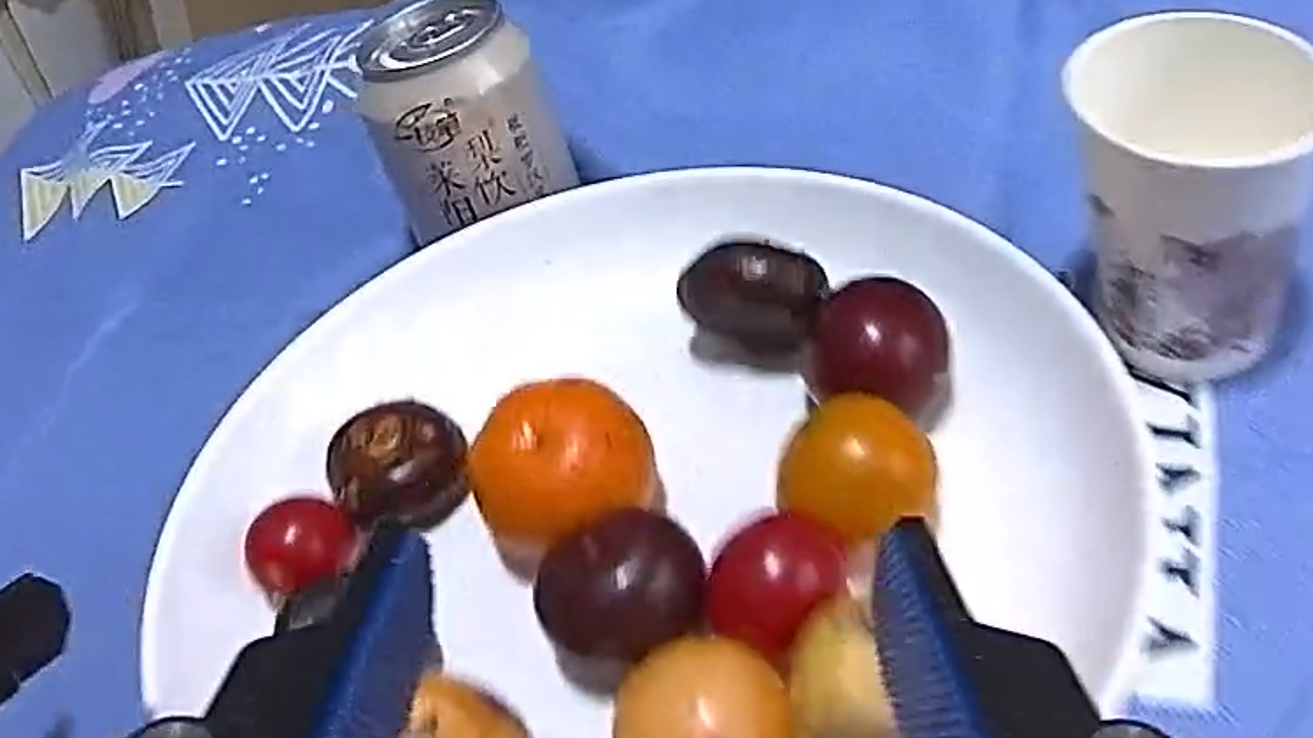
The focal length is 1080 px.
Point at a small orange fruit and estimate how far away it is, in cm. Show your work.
Position in the image: (558, 454)
Opposite edges: (476, 497), (639, 418)
Span in pixels = √((639 − 476)² + (497 − 418)²) = 181 px
True span ≈ 4.4 cm
Distance = focal length × true span ÷ span in pixels = 1080 × 4.4 ÷ 181 = 26.3 cm
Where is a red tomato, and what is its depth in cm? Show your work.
Position in the image: (782, 565)
Opposite edges: (723, 633), (823, 525)
Span in pixels = √((823 − 723)² + (633 − 525)²) = 147 px
True span ≈ 3.1 cm
Distance = focal length × true span ÷ span in pixels = 1080 × 3.1 ÷ 147 = 22.8 cm
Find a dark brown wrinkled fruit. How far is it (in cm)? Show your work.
Position in the image: (752, 297)
Opposite edges: (729, 344), (772, 244)
Span in pixels = √((772 − 729)² + (344 − 244)²) = 109 px
True span ≈ 3.1 cm
Distance = focal length × true span ÷ span in pixels = 1080 × 3.1 ÷ 109 = 30.7 cm
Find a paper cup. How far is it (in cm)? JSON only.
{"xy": [1210, 123], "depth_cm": 26.3}
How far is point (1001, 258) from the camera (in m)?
0.281
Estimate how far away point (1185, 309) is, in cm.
25.7
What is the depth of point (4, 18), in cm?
133.2
